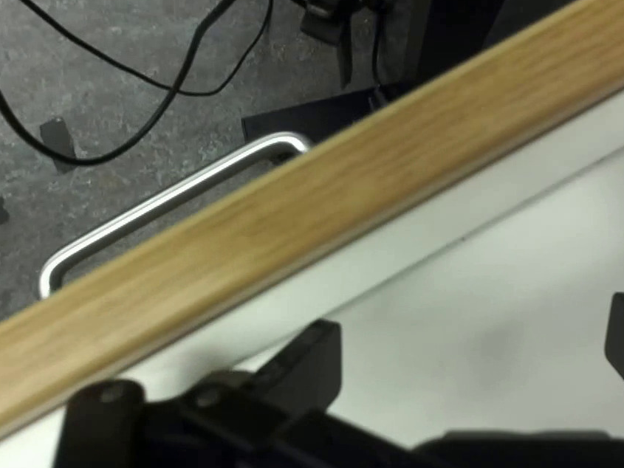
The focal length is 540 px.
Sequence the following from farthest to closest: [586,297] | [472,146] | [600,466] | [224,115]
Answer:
[224,115] → [586,297] → [472,146] → [600,466]

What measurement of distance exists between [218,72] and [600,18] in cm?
95.3

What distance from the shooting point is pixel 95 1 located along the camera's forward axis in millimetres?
1066

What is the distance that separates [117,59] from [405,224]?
3.435 feet

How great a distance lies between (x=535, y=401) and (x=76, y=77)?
1.060 meters

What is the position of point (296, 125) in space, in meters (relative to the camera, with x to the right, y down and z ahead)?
(-0.025, -0.186, 0.933)

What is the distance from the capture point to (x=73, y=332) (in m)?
0.138

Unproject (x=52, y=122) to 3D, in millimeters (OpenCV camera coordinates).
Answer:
(-480, -208, 1055)

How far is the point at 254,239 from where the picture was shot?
0.135 metres

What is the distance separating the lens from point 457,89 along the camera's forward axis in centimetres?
13.5

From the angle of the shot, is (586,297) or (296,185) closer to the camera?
(296,185)

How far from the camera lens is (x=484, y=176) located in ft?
0.442

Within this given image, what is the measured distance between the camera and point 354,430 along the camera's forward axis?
0.088 meters

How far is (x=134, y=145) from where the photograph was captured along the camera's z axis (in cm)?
103.4

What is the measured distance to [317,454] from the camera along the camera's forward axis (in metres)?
0.087

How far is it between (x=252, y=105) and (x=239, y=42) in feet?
0.402

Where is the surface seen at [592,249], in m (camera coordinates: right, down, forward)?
(0.114, 0.006, 0.211)

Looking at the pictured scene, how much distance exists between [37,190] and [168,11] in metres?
0.414

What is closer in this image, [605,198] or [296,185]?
[296,185]

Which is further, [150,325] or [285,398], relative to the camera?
[150,325]

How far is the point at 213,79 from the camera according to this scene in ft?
3.350

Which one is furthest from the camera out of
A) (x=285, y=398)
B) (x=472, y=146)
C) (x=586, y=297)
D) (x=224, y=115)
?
(x=224, y=115)

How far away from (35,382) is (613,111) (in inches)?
6.27
